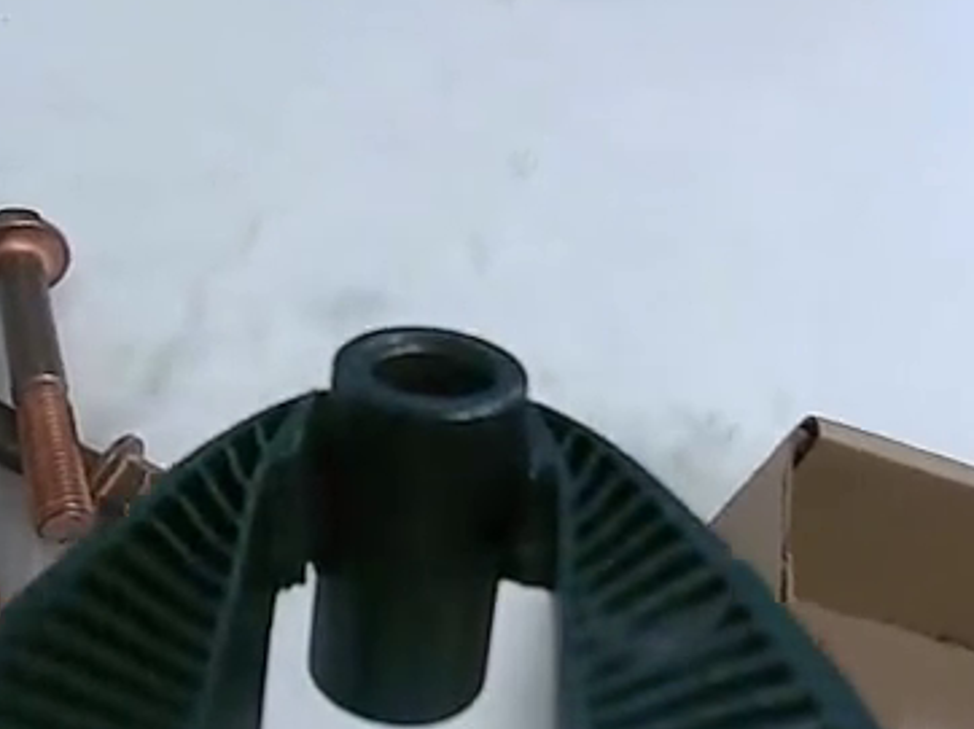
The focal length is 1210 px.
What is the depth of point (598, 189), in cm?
32.9
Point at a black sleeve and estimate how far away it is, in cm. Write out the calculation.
Location: (426, 515)
Edges: (433, 329), (433, 722)
Span in pixels = 722 − 329 = 393 px
Real span ≈ 4.2 cm
Distance from the camera = focal length × real span / span in pixels = 1210 × 4.2 / 393 = 12.9 cm
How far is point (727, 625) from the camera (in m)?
0.096
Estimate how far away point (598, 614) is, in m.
0.097
